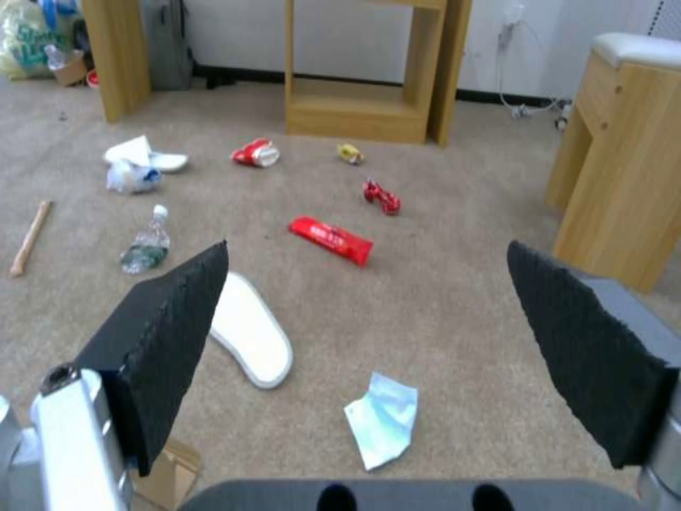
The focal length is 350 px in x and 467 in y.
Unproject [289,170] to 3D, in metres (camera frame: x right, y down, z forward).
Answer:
(-0.177, -0.215, 1.164)

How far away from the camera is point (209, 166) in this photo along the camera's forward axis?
113.7 centimetres

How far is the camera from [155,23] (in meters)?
1.585

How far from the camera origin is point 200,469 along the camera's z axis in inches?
19.14

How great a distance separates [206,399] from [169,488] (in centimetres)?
13.2

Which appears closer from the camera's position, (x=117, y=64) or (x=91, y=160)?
(x=91, y=160)

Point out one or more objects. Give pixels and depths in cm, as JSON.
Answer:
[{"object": "blue tissue", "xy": [383, 419], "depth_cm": 52.8}, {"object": "white slipper", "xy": [252, 334], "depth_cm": 62.1}]

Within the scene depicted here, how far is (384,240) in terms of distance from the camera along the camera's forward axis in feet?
3.035

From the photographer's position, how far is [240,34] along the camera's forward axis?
180.0 centimetres

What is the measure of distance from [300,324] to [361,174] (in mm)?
614

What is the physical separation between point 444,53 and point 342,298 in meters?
1.003

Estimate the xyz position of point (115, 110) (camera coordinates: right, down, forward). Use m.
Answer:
(-0.884, -0.426, 1.327)

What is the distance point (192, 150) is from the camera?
121.2 cm

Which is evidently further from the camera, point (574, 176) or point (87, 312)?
point (574, 176)

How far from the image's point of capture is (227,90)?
1.736 meters

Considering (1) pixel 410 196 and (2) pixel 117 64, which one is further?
(2) pixel 117 64

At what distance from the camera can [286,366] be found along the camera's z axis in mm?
595

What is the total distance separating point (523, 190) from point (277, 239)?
0.902 metres
